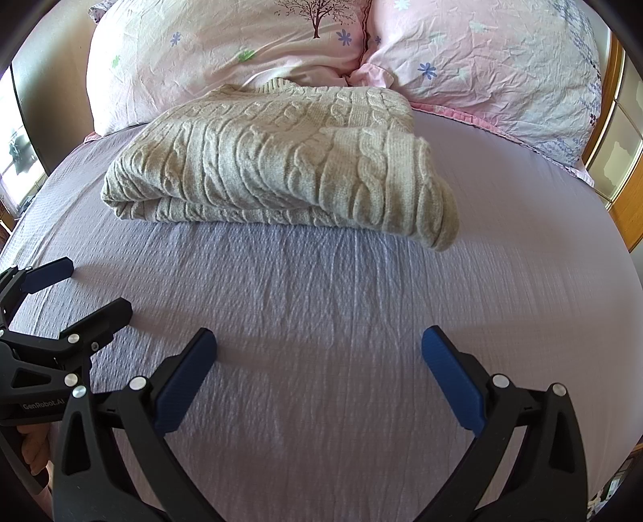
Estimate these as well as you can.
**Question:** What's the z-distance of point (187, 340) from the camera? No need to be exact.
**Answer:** I'd estimate 112 mm.

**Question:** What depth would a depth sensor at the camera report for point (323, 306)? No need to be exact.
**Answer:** Maybe 126 mm.

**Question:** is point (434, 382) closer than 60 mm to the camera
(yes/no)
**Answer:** no

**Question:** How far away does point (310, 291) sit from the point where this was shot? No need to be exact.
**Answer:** About 131 mm from the camera.

